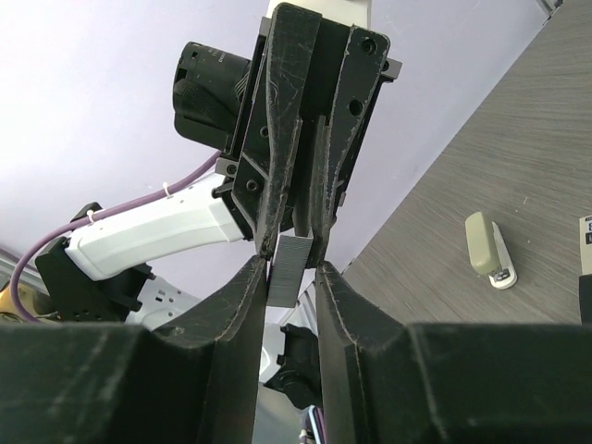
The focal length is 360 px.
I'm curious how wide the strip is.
0.5 inches.

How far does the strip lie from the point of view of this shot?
5.2 inches.

